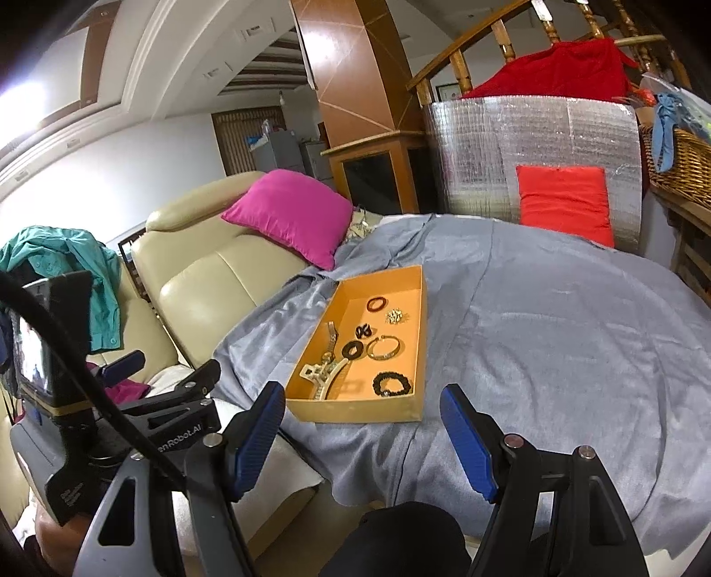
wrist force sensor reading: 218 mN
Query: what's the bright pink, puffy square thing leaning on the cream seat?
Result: it's a pink cushion.
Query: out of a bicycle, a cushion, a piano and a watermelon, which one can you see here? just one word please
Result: cushion
Query: Which one is farther, camera-wise: point [275, 206] or point [532, 270]? Answer in JSON.
Result: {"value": "point [275, 206]"}
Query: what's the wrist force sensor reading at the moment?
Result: the wrist force sensor reads 218 mN.
Query: Find the distance between the grey bedspread near [556, 319] and the camera. (Unit: mm) Roughly is fine. Answer in JSON.
Result: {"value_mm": 434}
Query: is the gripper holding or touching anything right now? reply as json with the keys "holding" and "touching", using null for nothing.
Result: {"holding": null, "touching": null}
Query: Check if point [169, 472] is closer to camera than point [426, 361]. Answer in JSON.
Result: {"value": true}
Query: Who's closer to the camera, point [276, 302] or point [550, 328]? Answer in JSON.
Result: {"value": "point [550, 328]"}
